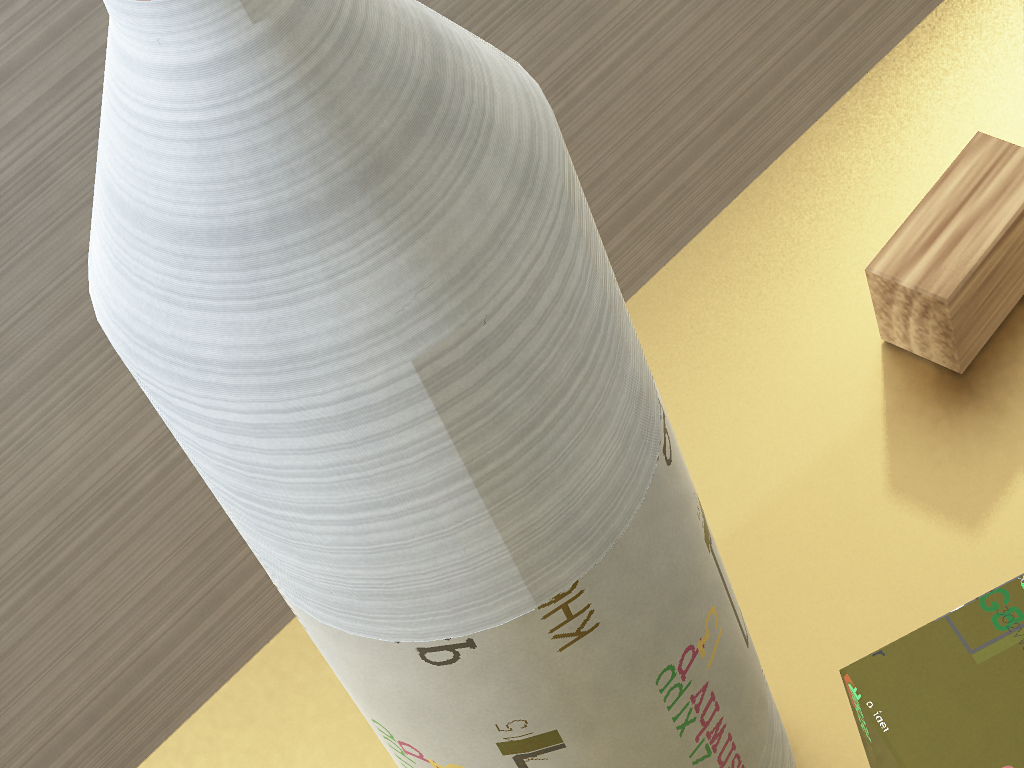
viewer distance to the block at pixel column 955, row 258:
586 mm.
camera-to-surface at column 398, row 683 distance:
426 mm.
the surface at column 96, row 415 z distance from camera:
861 mm.
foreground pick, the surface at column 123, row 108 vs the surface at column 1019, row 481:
The surface at column 123, row 108.
